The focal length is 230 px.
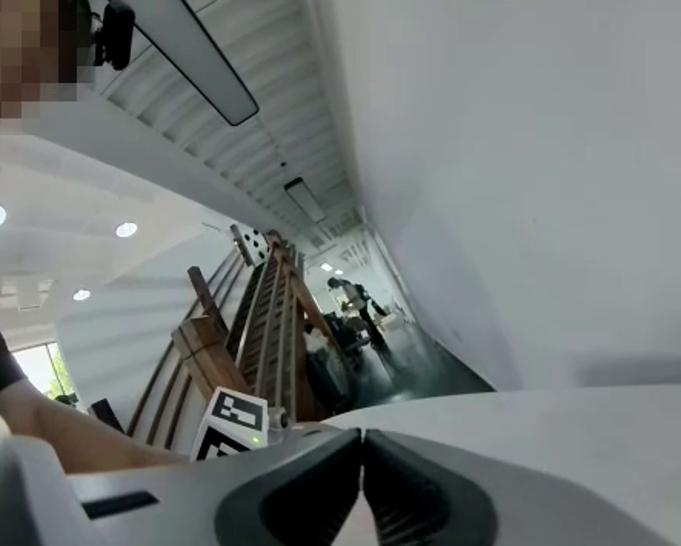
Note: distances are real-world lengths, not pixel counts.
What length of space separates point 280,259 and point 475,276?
275.6cm

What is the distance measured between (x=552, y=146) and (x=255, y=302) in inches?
79.62

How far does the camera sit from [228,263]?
515.1 centimetres

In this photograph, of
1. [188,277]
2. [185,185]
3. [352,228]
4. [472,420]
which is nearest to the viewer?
[472,420]

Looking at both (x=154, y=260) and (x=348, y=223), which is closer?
(x=154, y=260)

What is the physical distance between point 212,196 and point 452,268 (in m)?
2.17

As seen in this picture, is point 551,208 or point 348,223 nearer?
point 551,208

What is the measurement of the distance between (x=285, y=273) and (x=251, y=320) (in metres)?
1.61

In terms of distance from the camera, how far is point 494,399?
32.0 cm

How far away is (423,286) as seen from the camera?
2157mm

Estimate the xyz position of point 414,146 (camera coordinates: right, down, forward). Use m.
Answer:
(0.300, -0.547, 0.924)

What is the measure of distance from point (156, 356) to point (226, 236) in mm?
4393

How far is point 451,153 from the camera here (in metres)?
0.68

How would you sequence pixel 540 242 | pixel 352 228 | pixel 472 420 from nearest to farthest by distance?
pixel 472 420 < pixel 540 242 < pixel 352 228

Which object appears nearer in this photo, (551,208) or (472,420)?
(472,420)

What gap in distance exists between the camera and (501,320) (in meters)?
0.83

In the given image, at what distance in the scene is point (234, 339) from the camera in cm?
344.7

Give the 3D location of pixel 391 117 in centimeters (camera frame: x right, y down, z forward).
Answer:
(21.2, -71.6, 97.2)

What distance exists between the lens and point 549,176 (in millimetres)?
351

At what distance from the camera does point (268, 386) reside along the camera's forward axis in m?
1.44

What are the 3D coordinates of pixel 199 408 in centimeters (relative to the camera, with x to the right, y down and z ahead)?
(-167.6, 147.4, 219.2)

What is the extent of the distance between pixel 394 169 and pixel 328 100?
120.3cm

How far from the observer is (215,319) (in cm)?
349.9
